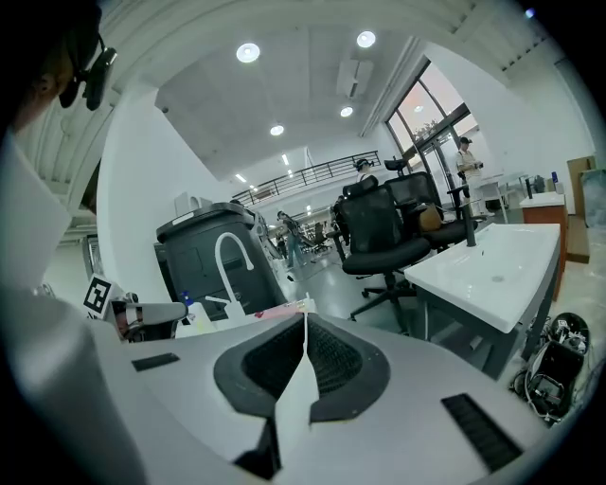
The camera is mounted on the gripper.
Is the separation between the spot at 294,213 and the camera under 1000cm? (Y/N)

Y

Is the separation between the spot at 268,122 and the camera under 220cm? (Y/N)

N

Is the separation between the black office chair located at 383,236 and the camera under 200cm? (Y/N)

Y

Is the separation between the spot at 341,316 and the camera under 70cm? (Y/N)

N

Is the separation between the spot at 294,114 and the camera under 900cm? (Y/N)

Y

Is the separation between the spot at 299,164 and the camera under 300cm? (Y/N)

N

